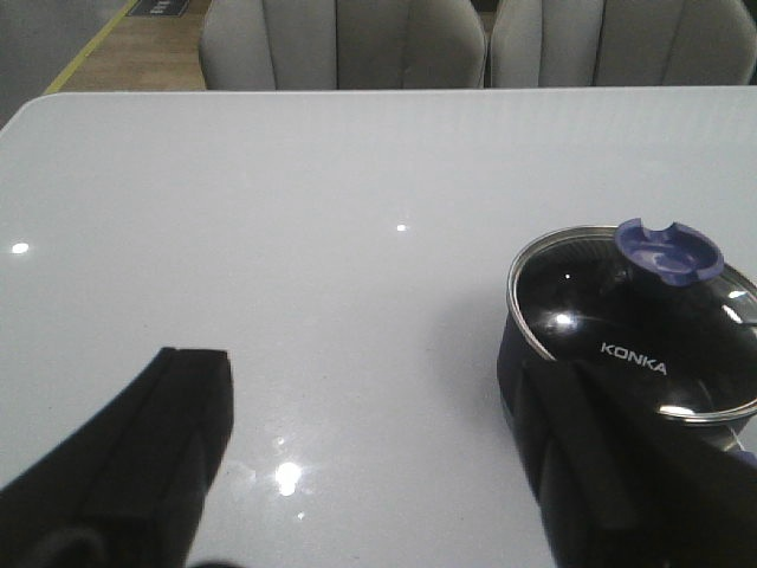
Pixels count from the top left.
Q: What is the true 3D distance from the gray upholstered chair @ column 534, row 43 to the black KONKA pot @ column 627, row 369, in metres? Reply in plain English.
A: Taking depth into account, the gray upholstered chair @ column 534, row 43 and the black KONKA pot @ column 627, row 369 are 0.876m apart.
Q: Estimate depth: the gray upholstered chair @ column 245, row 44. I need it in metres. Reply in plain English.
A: Judging by eye, the gray upholstered chair @ column 245, row 44 is 0.980m from the camera.
